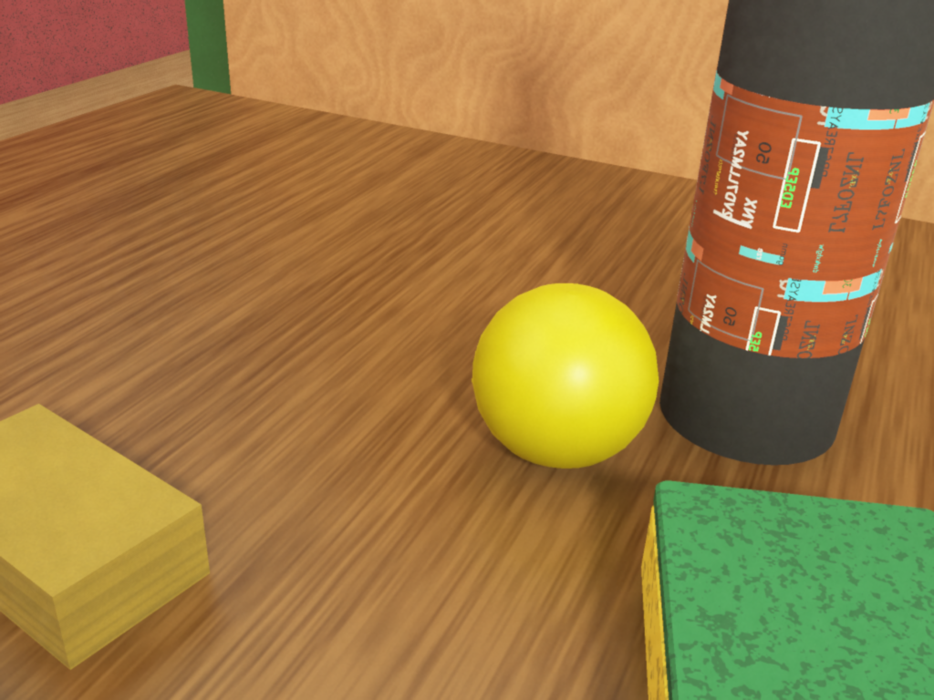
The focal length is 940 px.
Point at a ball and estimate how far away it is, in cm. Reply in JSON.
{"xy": [565, 375], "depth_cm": 26.2}
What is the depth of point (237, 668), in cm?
22.3
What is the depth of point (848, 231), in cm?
26.2
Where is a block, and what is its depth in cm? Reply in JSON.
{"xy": [87, 537], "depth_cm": 22.6}
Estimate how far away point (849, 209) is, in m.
0.259
